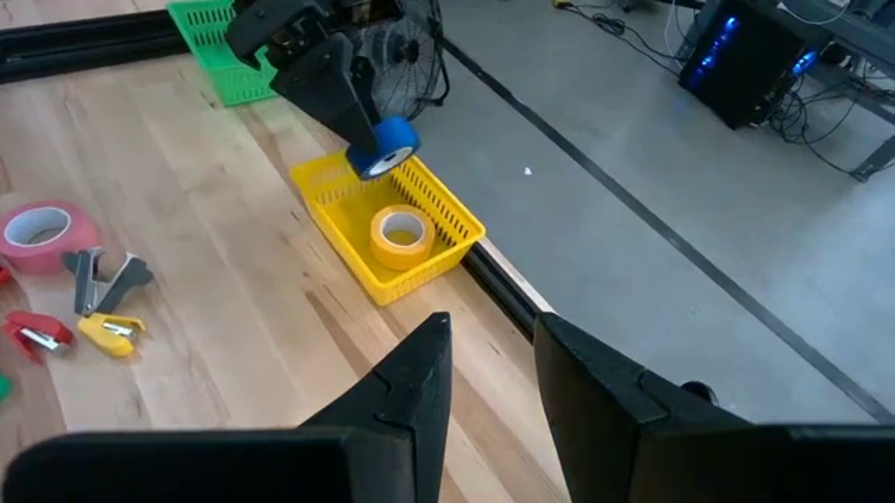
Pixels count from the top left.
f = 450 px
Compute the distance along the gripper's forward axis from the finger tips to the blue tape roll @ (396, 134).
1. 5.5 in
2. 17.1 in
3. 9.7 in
3
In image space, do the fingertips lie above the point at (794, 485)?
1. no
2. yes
2
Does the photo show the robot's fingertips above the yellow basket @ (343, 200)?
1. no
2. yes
1
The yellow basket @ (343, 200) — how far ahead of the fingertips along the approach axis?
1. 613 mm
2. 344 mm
2
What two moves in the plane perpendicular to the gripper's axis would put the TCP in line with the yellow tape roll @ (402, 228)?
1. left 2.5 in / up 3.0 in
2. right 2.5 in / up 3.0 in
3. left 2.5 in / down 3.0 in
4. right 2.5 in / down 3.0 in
3
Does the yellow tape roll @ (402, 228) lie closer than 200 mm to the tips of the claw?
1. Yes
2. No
2
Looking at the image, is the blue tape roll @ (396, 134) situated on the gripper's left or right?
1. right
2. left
2
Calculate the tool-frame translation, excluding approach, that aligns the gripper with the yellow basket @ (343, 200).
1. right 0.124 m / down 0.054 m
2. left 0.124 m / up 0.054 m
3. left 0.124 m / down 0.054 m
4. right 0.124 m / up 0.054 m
3
